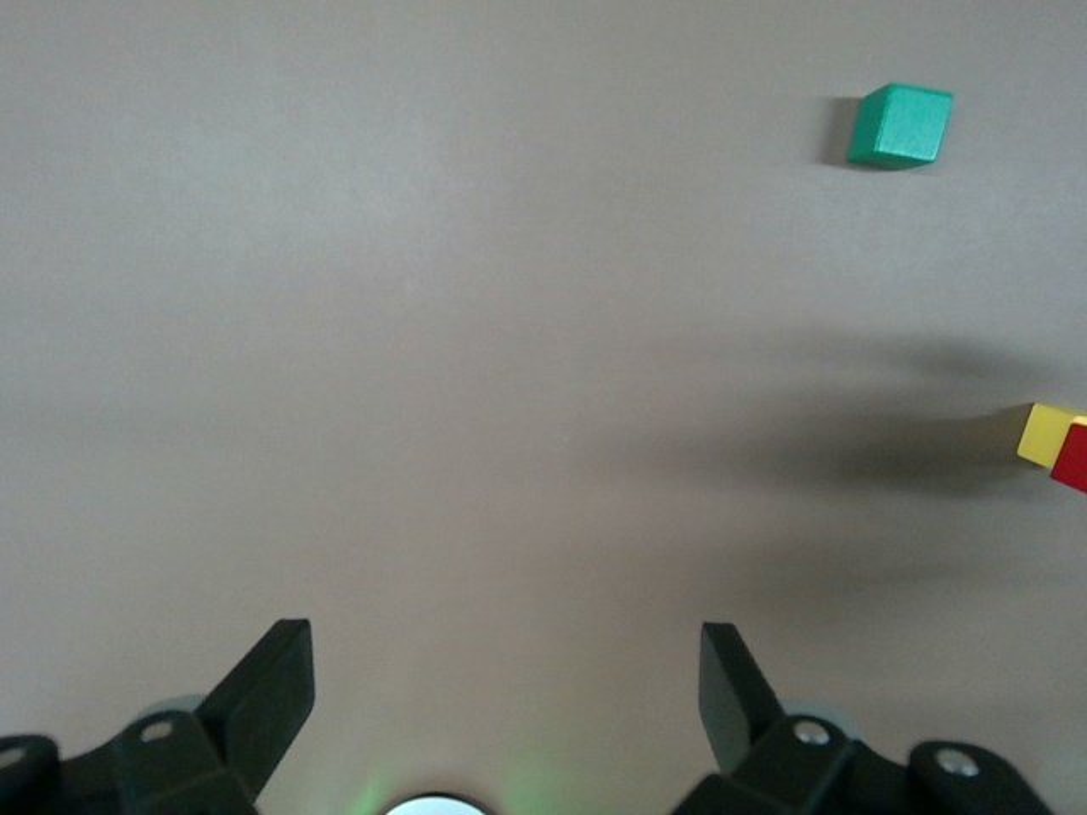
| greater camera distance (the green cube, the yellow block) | the yellow block |
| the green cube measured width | 2.5 in |
